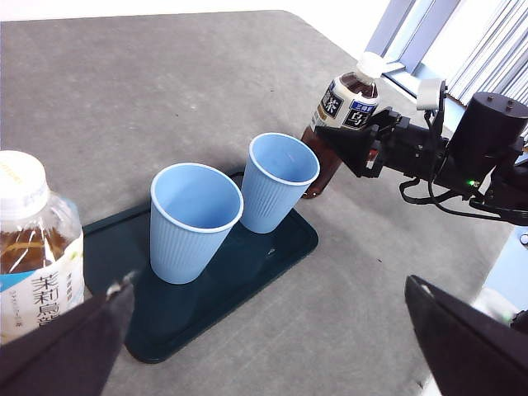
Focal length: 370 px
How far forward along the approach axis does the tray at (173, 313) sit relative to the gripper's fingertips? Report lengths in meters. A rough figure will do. The tray at (173, 313): 0.20 meters.
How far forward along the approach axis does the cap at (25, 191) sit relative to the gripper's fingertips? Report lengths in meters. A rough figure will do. The cap at (25, 191): 0.06 meters.
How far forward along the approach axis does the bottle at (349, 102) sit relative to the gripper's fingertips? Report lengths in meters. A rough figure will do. The bottle at (349, 102): 0.34 meters.
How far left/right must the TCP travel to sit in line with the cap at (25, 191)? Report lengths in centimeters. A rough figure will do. It's 11 centimeters to the left.
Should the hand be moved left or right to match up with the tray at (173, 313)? For the tray at (173, 313), it's left.
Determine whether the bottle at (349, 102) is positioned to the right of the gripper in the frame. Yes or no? Yes.
